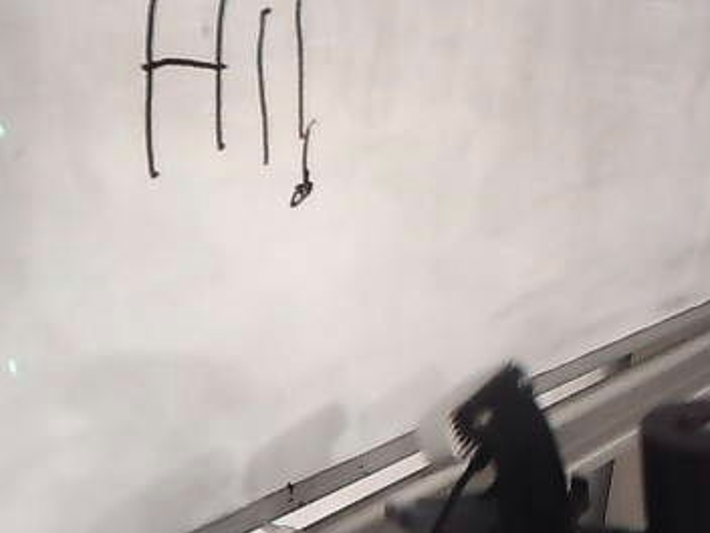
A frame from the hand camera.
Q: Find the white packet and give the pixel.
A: not visible
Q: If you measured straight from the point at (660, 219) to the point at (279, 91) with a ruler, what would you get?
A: about 44.8cm
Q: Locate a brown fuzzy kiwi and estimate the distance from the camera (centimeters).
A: no brown fuzzy kiwi visible
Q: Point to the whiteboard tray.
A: (678, 370)
